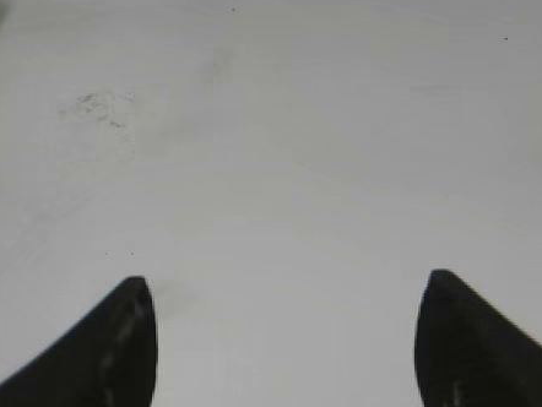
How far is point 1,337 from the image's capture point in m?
0.368

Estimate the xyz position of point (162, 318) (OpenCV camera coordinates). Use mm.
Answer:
(-66, 69, 369)

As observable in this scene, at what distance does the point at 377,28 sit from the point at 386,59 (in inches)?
1.61

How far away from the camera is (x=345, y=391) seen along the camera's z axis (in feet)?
1.099

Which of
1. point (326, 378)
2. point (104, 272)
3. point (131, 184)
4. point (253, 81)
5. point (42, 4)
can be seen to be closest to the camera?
point (326, 378)

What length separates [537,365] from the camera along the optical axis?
0.085 metres

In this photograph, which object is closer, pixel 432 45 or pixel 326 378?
pixel 326 378

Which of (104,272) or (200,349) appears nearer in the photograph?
(200,349)

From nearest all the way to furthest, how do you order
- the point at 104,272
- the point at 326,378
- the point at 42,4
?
the point at 326,378 < the point at 104,272 < the point at 42,4

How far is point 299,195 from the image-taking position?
1.372 feet

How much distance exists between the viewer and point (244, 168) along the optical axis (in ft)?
1.428

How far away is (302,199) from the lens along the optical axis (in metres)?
0.416

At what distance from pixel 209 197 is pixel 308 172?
7.3 centimetres

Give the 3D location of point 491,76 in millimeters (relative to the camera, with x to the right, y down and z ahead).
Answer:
(176, -102, 477)

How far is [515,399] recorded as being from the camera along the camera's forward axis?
3.14 inches

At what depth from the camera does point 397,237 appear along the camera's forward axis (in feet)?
1.289

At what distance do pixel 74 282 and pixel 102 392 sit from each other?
0.317 metres

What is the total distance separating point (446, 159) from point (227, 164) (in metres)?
0.159

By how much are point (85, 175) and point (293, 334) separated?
0.639 feet

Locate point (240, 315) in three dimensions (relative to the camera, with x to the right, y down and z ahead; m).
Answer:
(-0.018, 0.068, 0.366)

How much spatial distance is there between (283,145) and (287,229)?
7.6 cm

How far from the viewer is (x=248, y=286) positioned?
378mm

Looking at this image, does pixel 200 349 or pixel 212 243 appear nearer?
pixel 200 349
